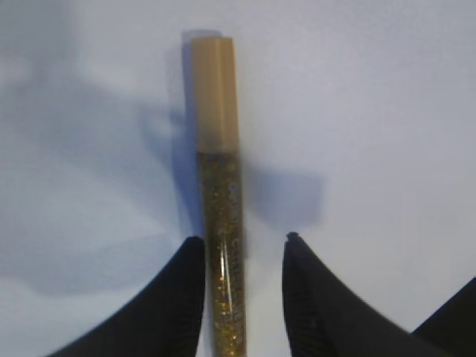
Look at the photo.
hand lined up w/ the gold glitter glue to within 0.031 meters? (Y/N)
Y
